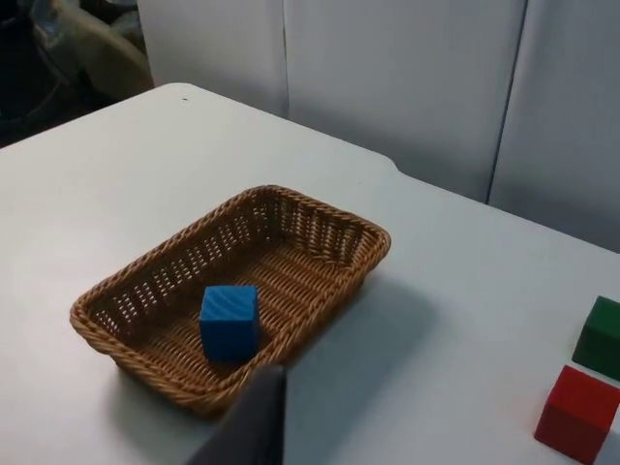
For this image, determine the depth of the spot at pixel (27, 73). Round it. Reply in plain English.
Somewhere near 90 in.
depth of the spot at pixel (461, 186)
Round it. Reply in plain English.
About 35 in from the camera.
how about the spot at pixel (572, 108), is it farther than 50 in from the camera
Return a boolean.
false
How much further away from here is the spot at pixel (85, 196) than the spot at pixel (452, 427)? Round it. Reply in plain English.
I'd say 12 in.
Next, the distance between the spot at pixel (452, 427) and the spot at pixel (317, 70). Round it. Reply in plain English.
approx 26 in
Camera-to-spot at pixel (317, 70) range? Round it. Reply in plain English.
Maybe 39 in.
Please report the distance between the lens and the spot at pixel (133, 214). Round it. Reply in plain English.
Approximately 31 in.
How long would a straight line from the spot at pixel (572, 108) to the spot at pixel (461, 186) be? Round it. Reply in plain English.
Just about 8 in.
